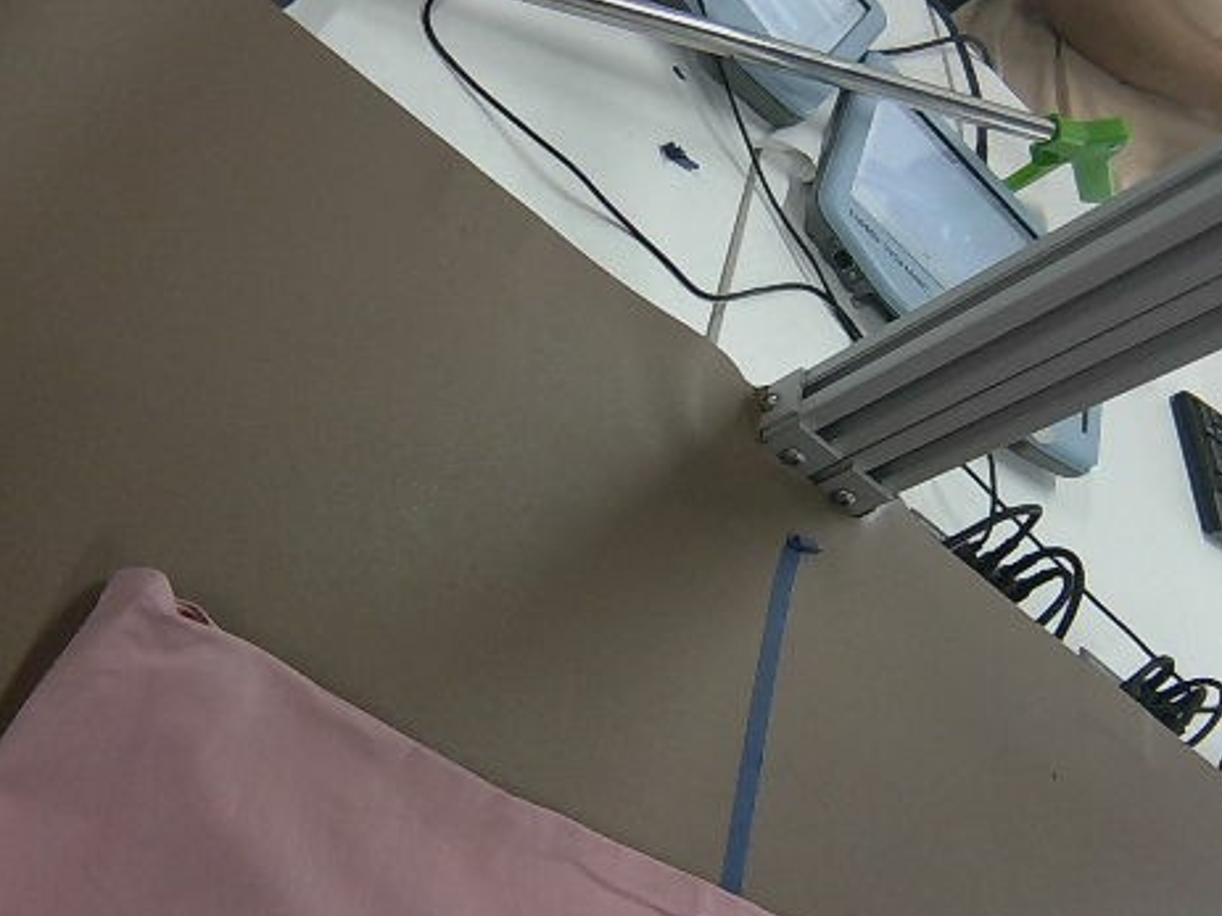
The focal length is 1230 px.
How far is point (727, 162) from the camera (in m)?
0.795
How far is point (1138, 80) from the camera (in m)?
1.325
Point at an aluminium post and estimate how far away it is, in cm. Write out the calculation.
Position in the image: (1064, 307)
Edge pixels: (1087, 211), (1174, 368)
Size in the image = √((1174 − 1087)² + (368 − 211)²) = 179 px
Real size ≈ 6.4 cm
Depth = focal length × real size ÷ size in the image = 1230 × 6.4 ÷ 179 = 44.0 cm
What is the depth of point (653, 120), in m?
0.759
